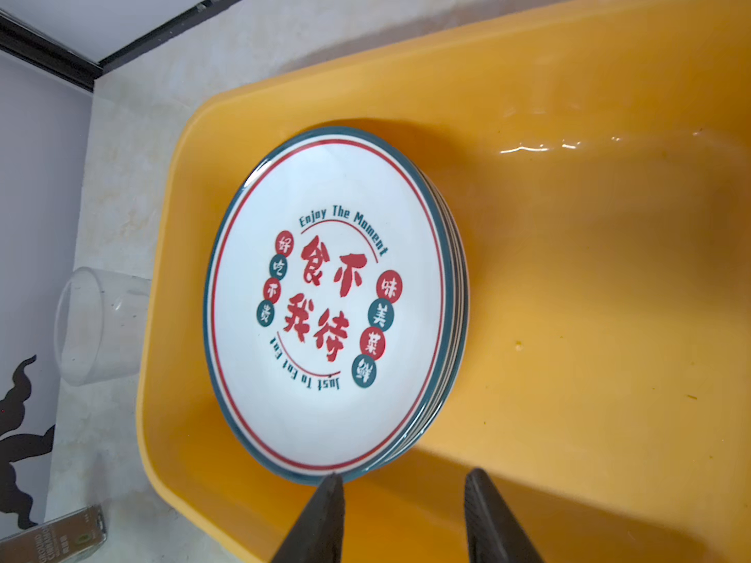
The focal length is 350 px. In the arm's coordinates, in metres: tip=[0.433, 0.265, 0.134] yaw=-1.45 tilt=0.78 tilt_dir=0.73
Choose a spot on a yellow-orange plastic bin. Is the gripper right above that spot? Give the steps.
Yellow-orange plastic bin: at (665, 154)
Spot straight below the gripper: (501, 417)
Error right in the image ≈ 0.086 m
Error up in the image ≈ 0.121 m
Image right, in the arm's axes = (cos(yaw), sin(yaw)) = (cos(-1.45), sin(-1.45)) = (0.121, -0.993)
Image up, in the arm's axes = (-sin(yaw), cos(yaw)) = (0.993, 0.121)
Move = error right × image right + error up × image up = 0.086 × (0.121, -0.993) + 0.121 × (0.993, 0.121) = (0.131, -0.071) m
New position = tip + move = (0.433, 0.265) + (0.131, -0.071) = (0.564, 0.194) m
Length of the move = √(0.131² + (-0.071)²) = 0.149 m
Lined up (within 0.02 m)? 0.149 ≥ 0.02, so no
